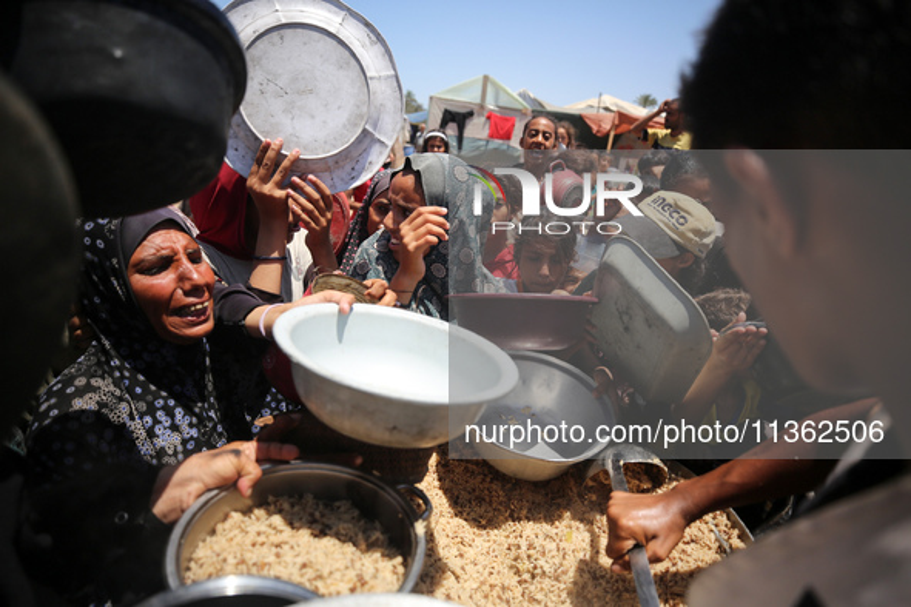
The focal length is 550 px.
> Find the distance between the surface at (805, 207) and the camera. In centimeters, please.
35.7 centimeters.
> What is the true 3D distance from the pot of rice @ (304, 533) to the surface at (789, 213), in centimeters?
58.6 centimeters.
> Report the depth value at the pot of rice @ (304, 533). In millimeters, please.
643 millimeters.
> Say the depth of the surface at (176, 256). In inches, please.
33.0 inches.
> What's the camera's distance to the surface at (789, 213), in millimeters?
363 millimeters.
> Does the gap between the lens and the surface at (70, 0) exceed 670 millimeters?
No.
